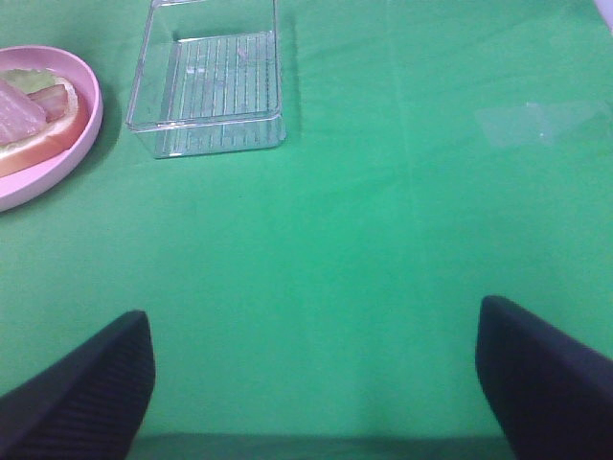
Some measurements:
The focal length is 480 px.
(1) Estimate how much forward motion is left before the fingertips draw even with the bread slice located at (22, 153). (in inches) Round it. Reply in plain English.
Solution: 13 inches from the fingertips.
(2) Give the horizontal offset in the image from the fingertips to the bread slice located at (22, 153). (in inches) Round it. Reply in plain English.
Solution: Should be 10 inches to the left.
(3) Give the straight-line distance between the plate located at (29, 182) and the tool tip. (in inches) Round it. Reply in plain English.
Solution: Approximately 14 inches.
